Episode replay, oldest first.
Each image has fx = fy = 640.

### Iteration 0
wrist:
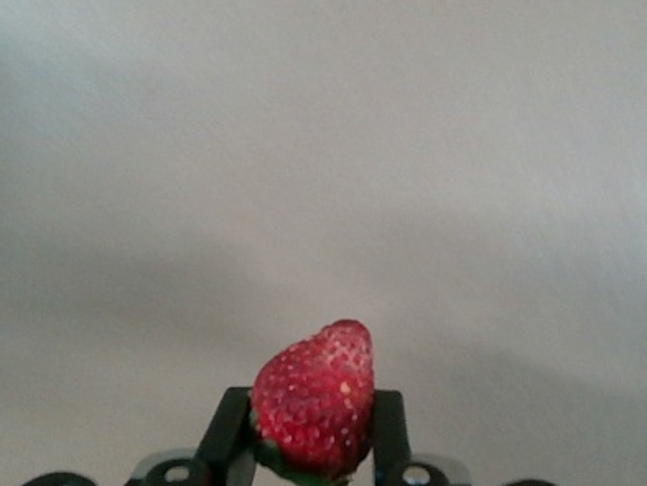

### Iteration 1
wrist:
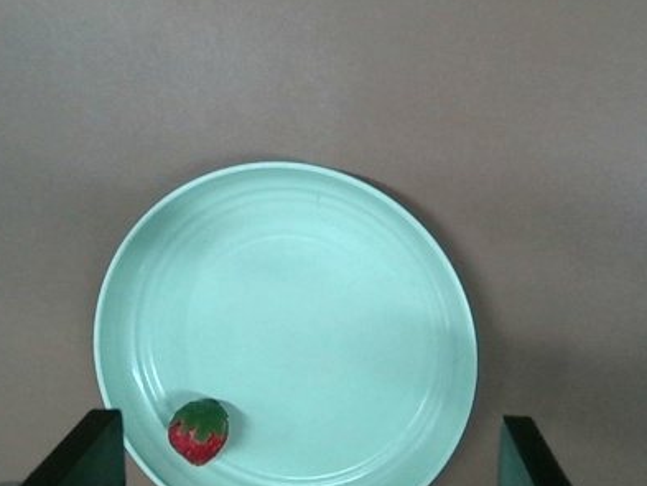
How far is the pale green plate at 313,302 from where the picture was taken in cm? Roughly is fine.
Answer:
34 cm
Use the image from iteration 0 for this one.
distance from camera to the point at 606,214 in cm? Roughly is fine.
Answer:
25 cm
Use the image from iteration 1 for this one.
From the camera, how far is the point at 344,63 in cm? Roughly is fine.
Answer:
33 cm
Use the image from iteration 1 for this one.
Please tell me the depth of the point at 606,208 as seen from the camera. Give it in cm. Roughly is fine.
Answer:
32 cm
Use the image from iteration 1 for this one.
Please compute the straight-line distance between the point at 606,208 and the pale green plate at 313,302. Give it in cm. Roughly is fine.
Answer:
16 cm
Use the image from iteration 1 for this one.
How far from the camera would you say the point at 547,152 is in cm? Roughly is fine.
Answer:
32 cm
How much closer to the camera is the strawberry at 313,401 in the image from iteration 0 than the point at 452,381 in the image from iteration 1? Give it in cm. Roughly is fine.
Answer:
19 cm
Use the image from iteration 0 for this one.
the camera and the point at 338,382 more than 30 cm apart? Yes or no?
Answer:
no
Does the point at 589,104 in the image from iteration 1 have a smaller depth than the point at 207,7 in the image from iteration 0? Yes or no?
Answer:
no
